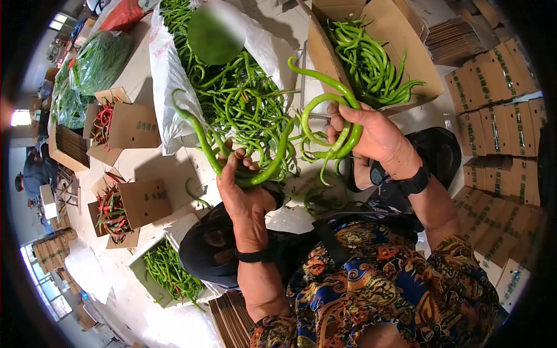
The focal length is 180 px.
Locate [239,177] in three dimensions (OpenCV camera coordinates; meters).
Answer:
(-0.072, 0.015, 0.307)

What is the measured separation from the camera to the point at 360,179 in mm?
603

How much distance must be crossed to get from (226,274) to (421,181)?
0.388 m

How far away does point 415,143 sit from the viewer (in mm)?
316

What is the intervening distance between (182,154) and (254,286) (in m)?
0.692

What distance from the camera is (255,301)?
282 millimetres

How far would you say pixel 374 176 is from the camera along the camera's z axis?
525mm

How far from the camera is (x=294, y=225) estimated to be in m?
0.628

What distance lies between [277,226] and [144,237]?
3.186ft

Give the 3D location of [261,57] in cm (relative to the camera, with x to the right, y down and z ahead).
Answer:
(-6.9, -39.6, 54.7)

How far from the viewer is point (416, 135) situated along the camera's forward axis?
0.343m

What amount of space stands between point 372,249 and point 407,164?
0.174 m

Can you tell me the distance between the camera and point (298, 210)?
0.712 m

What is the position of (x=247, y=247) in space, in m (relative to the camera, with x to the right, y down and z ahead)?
(-0.060, 0.143, 0.294)

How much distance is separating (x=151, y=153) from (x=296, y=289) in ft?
2.990

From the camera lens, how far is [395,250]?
248 mm

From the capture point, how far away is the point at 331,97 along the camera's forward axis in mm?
224
